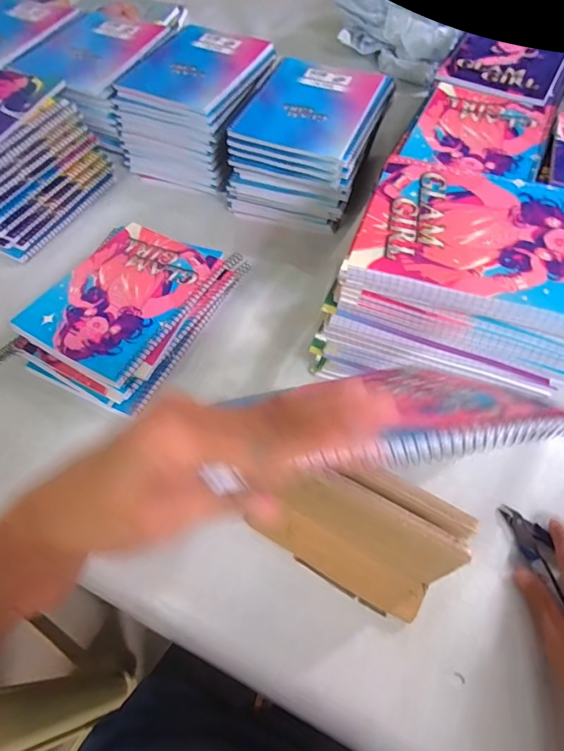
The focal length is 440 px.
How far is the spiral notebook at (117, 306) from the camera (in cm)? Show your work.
Opposite edges: (160, 234), (69, 366)
Real size: about 18.4 cm
Apparent size = sqrt((160 - 69)^2 + (366 - 234)^2) = 160 px
Distance from the camera = focal length * real size / apparent size = 440 * 18.4 / 160 = 50.6 cm
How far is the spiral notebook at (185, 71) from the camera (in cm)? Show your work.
Opposite edges: (116, 95), (273, 47)
Real size: about 23.9 cm
Apparent size = sqrt((273 - 116)^2 + (95 - 47)^2) = 164 px
Distance from the camera = focal length * real size / apparent size = 440 * 23.9 / 164 = 64.1 cm
